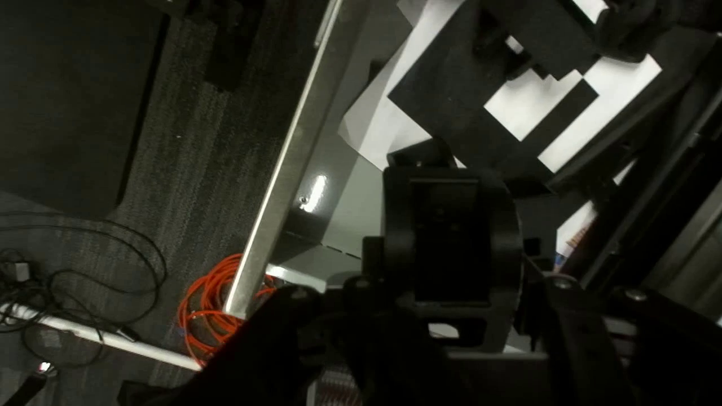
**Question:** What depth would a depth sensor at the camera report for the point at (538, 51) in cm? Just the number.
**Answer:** 27

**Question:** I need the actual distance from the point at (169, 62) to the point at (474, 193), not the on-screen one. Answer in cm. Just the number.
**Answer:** 100

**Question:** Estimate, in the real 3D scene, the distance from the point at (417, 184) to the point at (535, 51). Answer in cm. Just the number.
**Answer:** 17

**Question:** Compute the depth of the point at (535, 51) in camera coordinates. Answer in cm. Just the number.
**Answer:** 27

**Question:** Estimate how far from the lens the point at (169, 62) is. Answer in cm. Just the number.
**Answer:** 96

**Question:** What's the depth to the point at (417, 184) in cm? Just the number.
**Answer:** 15

